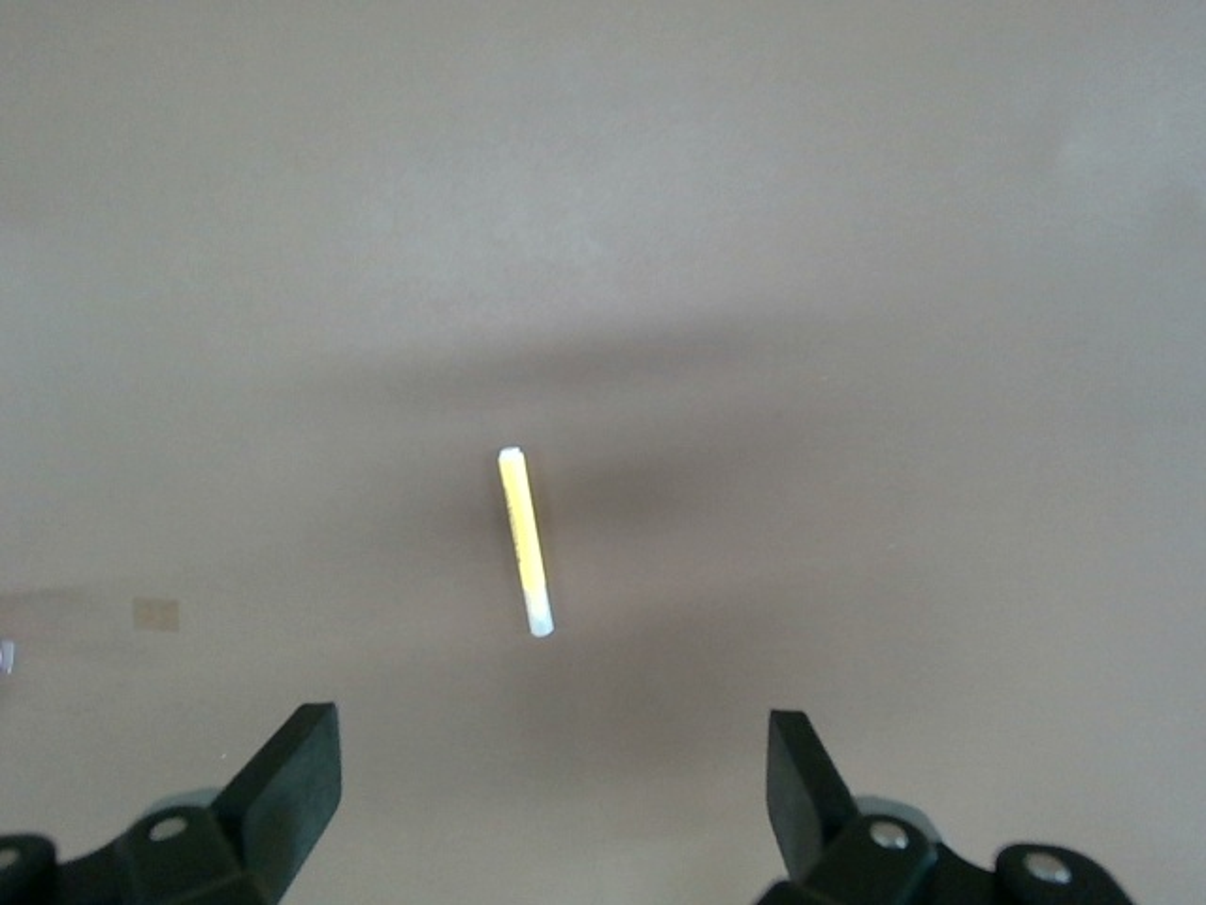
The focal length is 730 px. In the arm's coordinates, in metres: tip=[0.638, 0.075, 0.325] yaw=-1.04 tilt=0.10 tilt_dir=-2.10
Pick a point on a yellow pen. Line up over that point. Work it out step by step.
Yellow pen: pixel (524, 542)
Spot straight below the gripper: (561, 445)
Error right in the picture ~ -0.026 m
Error up in the picture ~ -0.064 m
Picture right, in the arm's axes = (cos(yaw), sin(yaw)) = (cos(-1.04), sin(-1.04)) = (0.506, -0.862)
Picture up, in the arm's axes = (-sin(yaw), cos(yaw)) = (0.862, 0.506)
Move = error right * picture right + error up * picture up = -0.026 * (0.506, -0.862) + (-0.064) * (0.862, 0.506) = (-0.068, -0.010) m
New position = tip + move = (0.638, 0.075) + (-0.068, -0.010) = (0.570, 0.065) m
Distance to move = sqrt((-0.068)**2 + (-0.010)**2) = 0.069 m
Already lined up (within 0.02 m)? 0.069 >= 0.02, so no
